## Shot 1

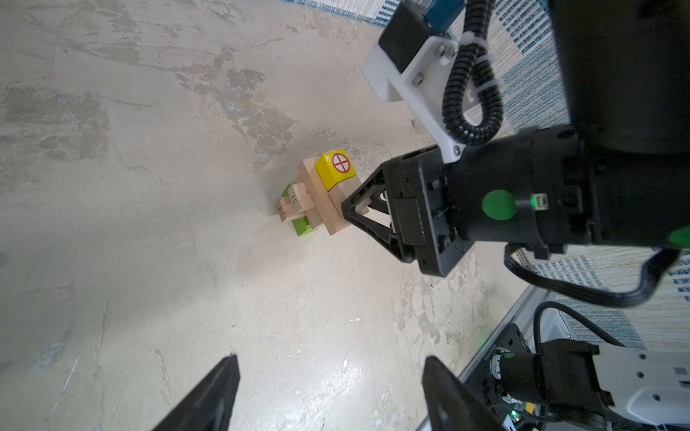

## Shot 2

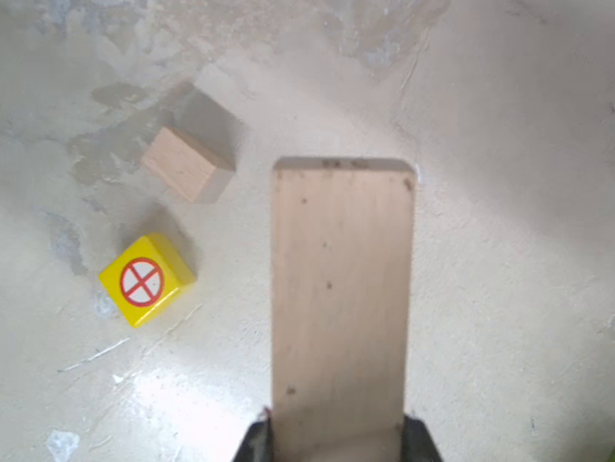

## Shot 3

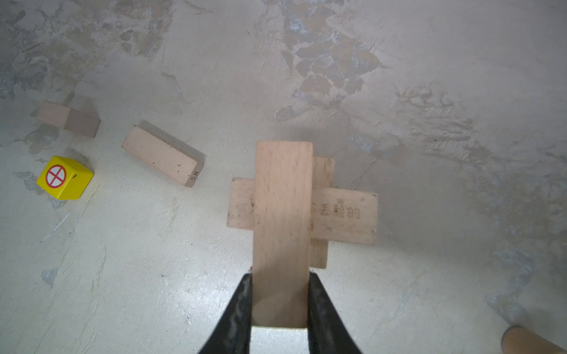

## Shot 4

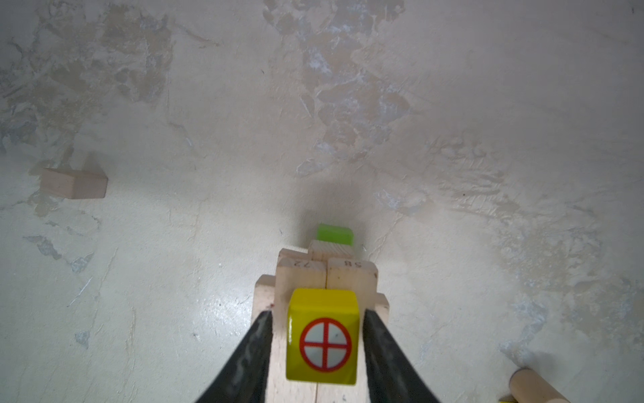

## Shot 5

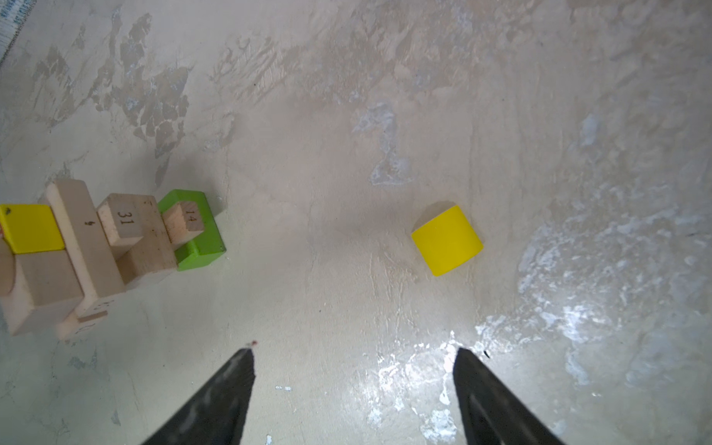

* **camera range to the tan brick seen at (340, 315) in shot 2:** 3.3 inches
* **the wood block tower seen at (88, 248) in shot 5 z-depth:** 5.8 inches
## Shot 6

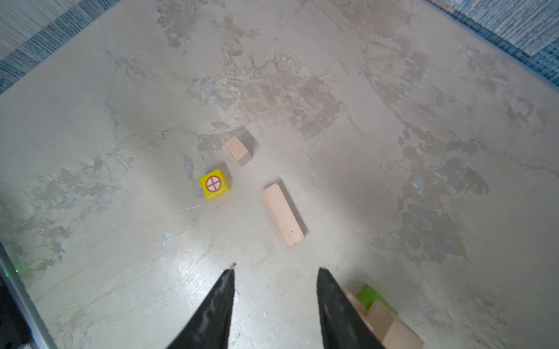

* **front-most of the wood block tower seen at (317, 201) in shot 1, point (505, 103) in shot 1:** the wood block tower seen at (317, 201) in shot 1
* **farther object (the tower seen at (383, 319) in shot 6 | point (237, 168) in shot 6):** point (237, 168) in shot 6
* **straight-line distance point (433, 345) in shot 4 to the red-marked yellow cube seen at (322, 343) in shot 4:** 6.9 inches
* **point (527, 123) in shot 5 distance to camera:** 6.1 inches
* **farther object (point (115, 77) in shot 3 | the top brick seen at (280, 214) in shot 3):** point (115, 77) in shot 3
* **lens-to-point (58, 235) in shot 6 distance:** 10.8 inches
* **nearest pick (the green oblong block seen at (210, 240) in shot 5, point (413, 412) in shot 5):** point (413, 412) in shot 5
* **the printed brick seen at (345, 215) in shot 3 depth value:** 3.9 inches
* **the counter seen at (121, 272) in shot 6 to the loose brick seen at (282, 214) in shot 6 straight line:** 8.9 inches
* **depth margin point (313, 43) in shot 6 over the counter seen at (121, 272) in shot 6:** 2.4 inches
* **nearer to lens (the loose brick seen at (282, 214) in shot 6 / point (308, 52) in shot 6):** the loose brick seen at (282, 214) in shot 6
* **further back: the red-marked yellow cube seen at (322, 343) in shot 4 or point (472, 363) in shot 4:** point (472, 363) in shot 4
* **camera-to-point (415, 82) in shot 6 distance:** 11.7 inches
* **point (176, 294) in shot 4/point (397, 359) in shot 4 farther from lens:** point (176, 294) in shot 4
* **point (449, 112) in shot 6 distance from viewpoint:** 11.2 inches
